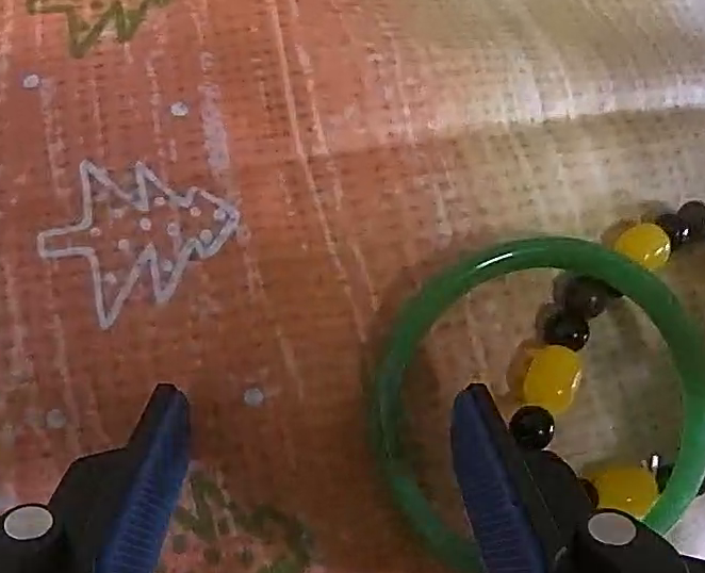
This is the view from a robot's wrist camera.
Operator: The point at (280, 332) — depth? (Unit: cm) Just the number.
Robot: 12.8
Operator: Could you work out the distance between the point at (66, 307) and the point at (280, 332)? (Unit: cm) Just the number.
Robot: 4.3
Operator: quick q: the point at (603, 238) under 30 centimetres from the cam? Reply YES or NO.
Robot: YES
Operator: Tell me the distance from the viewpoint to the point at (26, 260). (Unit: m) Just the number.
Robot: 0.121
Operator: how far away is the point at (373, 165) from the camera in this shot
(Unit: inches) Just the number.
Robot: 5.7
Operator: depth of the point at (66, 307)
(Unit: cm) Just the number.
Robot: 12.0
